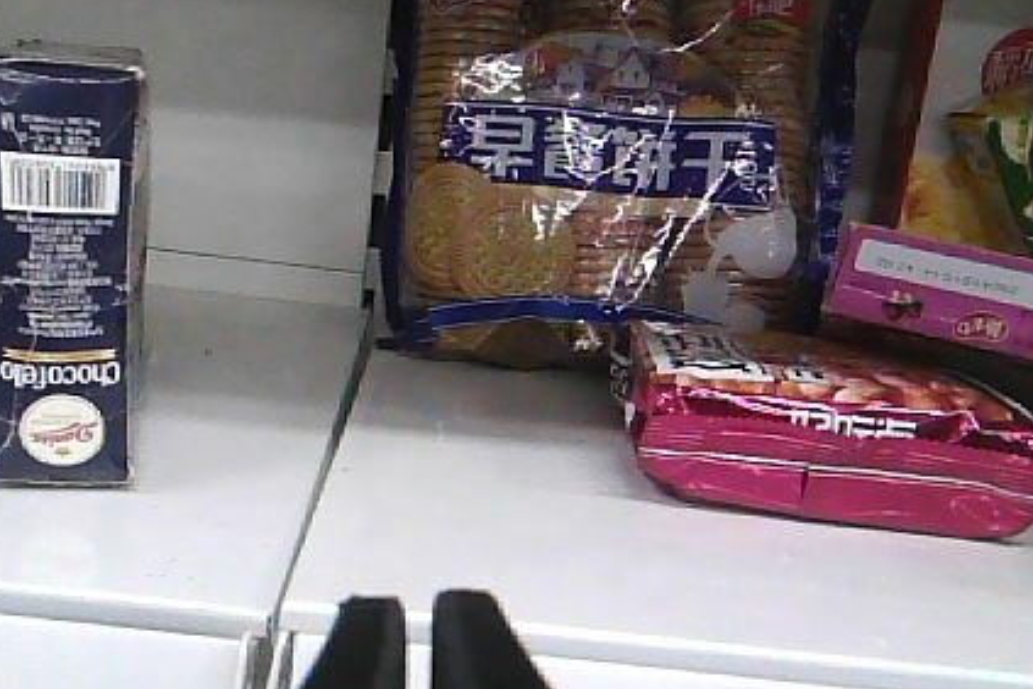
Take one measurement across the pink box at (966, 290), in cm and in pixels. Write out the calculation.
Physical size ≈ 3.2 cm
Edges: (955, 341), (975, 251)
Apparent size = √((975 − 955)² + (341 − 251)²) = 92 px
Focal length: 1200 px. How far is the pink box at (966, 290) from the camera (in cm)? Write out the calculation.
Depth = focal length × physical size / apparent size = 1200 × 3.2 / 92 = 41.7 cm
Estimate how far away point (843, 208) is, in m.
0.578
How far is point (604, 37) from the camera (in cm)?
50.5
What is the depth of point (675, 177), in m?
0.503
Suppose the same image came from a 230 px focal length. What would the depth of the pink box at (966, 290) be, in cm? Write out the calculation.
Depth = focal length × physical size / apparent size = 230 × 3.2 / 92 = 8.0 cm
